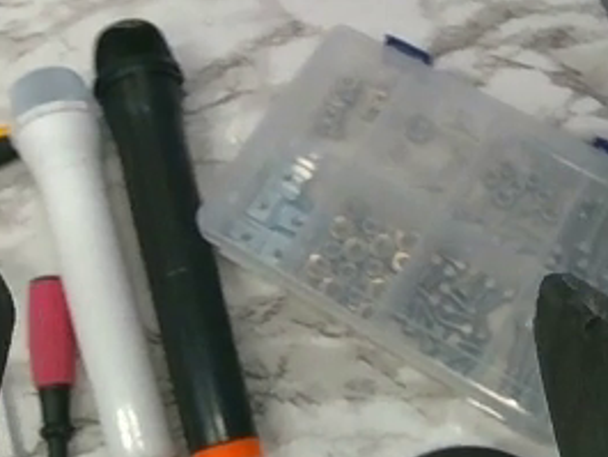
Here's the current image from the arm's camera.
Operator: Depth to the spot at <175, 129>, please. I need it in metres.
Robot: 0.468 metres.
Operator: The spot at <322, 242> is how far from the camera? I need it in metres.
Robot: 0.452 metres.
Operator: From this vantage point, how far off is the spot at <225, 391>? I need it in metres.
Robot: 0.423 metres.
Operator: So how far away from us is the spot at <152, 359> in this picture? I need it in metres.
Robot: 0.441 metres.
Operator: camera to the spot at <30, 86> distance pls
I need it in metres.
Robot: 0.470 metres.
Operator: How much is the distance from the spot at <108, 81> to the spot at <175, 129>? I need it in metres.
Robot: 0.044 metres.
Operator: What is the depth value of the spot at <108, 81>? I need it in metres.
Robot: 0.471 metres.
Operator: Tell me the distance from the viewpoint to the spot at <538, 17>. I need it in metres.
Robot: 0.513 metres.
